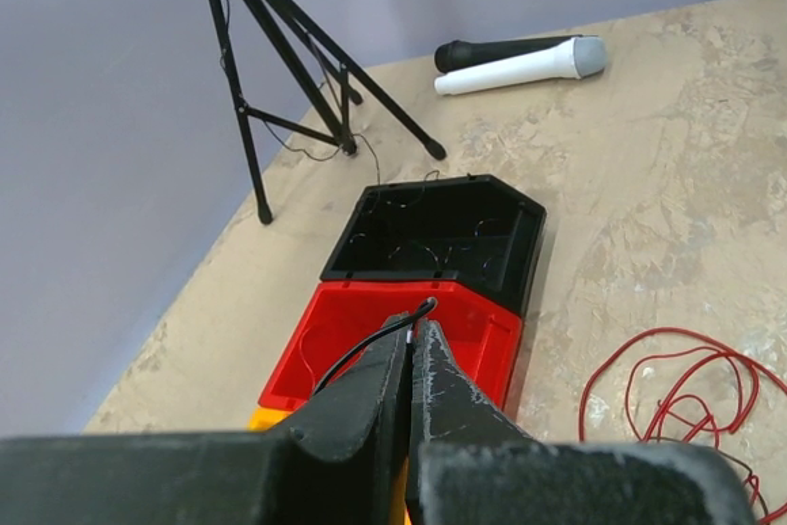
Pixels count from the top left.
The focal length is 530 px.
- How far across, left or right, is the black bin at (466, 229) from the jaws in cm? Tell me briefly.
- From here, 3.4cm to the right.
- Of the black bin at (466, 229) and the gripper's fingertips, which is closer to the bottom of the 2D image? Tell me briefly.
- The gripper's fingertips are closer to the bottom edge than the black bin at (466, 229).
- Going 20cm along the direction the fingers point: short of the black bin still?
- Yes
